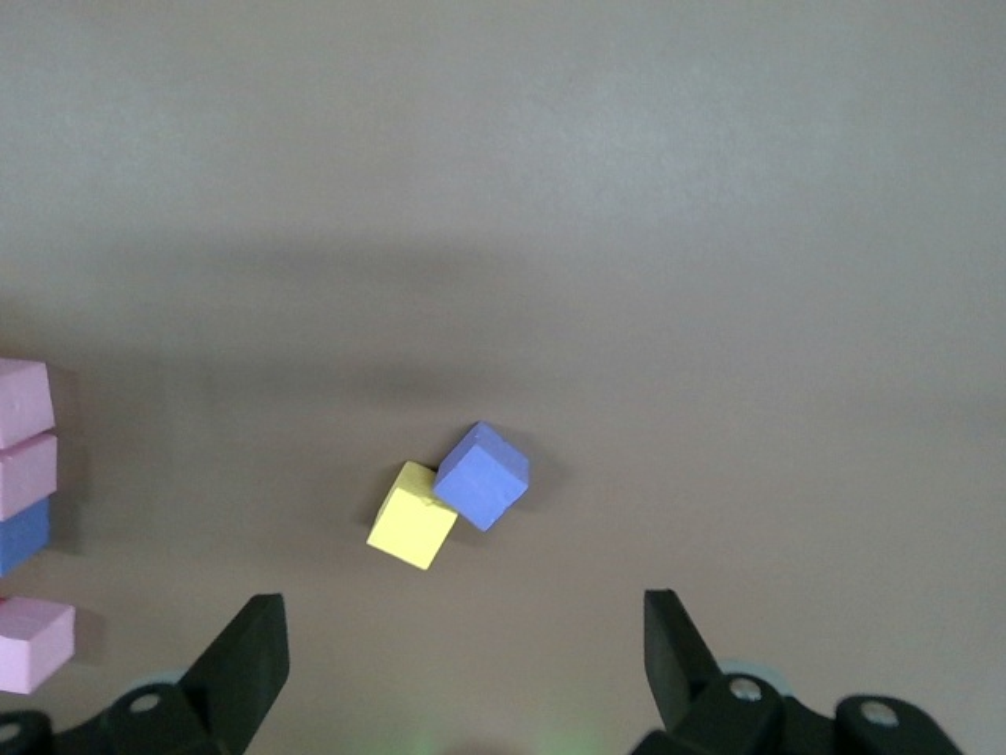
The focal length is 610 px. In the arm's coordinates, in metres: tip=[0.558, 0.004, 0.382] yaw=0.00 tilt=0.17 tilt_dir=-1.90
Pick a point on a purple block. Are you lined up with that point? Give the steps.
Purple block: at (483, 475)
Where the gripper would land: (513, 328)
Offset right in the image ≈ -0.024 m
Offset up in the image ≈ -0.114 m
Image right, in the arm's axes = (cos(yaw), sin(yaw)) = (cos(0.00), sin(0.00)) = (1.000, 0.000)
Image up, in the arm's axes = (-sin(yaw), cos(yaw)) = (0.000, 1.000)
Move = offset right * image right + offset up * image up = -0.024 * (1.000, 0.000) + (-0.114) * (0.000, 1.000) = (-0.024, -0.114) m
Target = tip + move = (0.558, 0.004) + (-0.024, -0.114) = (0.534, -0.110) m
Length of the move = sqrt((-0.024)^2 + (-0.114)^2) = 0.116 m
Lined up (within 0.02 m)? 0.116 >= 0.02, so no
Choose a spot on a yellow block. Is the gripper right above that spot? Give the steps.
Yellow block: at (414, 522)
Where the gripper would land: (513, 328)
Offset right in the image ≈ -0.085 m
Offset up in the image ≈ -0.159 m
Image right, in the arm's axes = (cos(yaw), sin(yaw)) = (cos(0.00), sin(0.00)) = (1.000, 0.000)
Image up, in the arm's axes = (-sin(yaw), cos(yaw)) = (0.000, 1.000)
Move = offset right * image right + offset up * image up = -0.085 * (1.000, 0.000) + (-0.159) * (0.000, 1.000) = (-0.085, -0.159) m
Target = tip + move = (0.558, 0.004) + (-0.085, -0.159) = (0.473, -0.155) m
Length of the move = sqrt((-0.085)^2 + (-0.159)^2) = 0.180 m
Lined up (within 0.02 m)? 0.180 >= 0.02, so no
